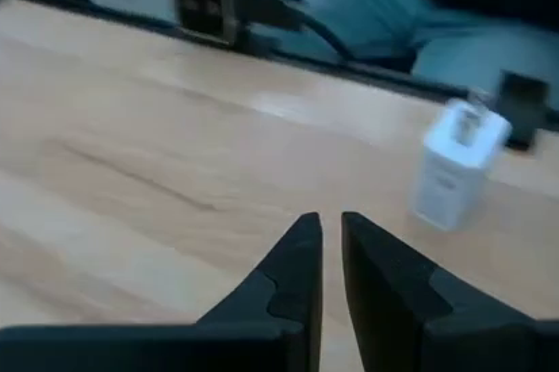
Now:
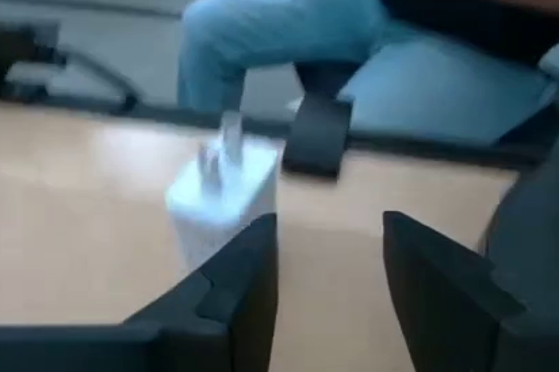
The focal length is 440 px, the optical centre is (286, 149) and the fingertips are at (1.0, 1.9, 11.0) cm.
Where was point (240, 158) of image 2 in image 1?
[484, 121]
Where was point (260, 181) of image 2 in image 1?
[494, 142]
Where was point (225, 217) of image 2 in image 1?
[472, 164]
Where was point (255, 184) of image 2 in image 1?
[491, 144]
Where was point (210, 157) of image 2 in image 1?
[462, 118]
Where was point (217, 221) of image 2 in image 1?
[466, 167]
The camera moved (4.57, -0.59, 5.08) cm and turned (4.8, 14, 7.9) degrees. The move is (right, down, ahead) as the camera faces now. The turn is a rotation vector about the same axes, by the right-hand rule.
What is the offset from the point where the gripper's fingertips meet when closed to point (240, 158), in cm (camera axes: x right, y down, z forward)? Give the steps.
Match in image 1: (484, 121)
Lens distortion: small
With the camera's turn undone = (484, 121) rotated by (-4.8, -14, -7.9) degrees = (362, 141)
Parallax in x = 362 − 240 = 122 px
Pixels from centre = 362 − 286 = 76 px
Depth = (focal length × move right − pixels from centre × move ahead) ÷ parallax = (440 × 4.57 − 76 × 5.08) ÷ 122 = (2010.8 − 386.08) ÷ 122 = 1624.72 ÷ 122 = 13.3 cm
Right of the camera = (x − centre x) × depth ÷ focal length = (240 − 286) × 13.3 ÷ 440 = -1.4 cm
Down from the camera = (y − centre y) × depth ÷ focal length = (158 − 149) × 13.3 ÷ 440 = 0.3 cm
From the fingertips = (right, down, depth) − fingertips = (-1.4, 0.3, 13.3) − (1.0, 1.9, 11.0) = (-2.4, -1.6, 2.3) cm
Between the fingers? no
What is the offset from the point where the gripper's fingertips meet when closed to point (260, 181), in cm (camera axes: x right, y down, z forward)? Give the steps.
Match in image 1: (494, 142)
Lens distortion: small
With the camera's turn undone = (494, 142) rotated by (-4.8, -14, -7.9) degrees = (374, 159)
Parallax in x = 374 − 260 = 114 px
Pixels from centre = 374 − 286 = 88 px
Depth = (focal length × move right − pixels from centre × move ahead) ÷ parallax = (440 × 4.57 − 88 × 5.08) ÷ 114 = (2010.8 − 447.04) ÷ 114 = 1563.76 ÷ 114 = 13.7 cm
Right of the camera = (x − centre x) × depth ÷ focal length = (260 − 286) × 13.7 ÷ 440 = -0.8 cm
Down from the camera = (y − centre y) × depth ÷ focal length = (181 − 149) × 13.7 ÷ 440 = 1.0 cm
From the fingertips = (right, down, depth) − fingertips = (-0.8, 1.0, 13.7) − (1.0, 1.9, 11.0) = (-1.8, -0.9, 2.7) cm
Between the fingers? no
